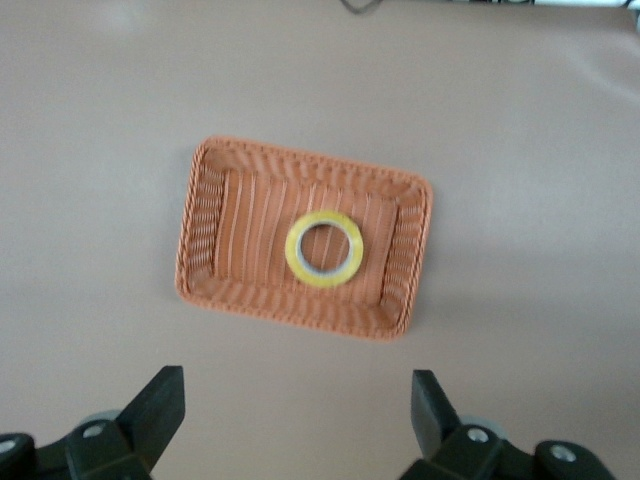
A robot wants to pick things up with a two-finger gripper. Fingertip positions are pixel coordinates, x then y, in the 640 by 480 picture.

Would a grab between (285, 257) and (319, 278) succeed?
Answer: No

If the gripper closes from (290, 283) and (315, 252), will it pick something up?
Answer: Yes

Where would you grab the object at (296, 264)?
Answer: [[279, 249], [309, 249]]

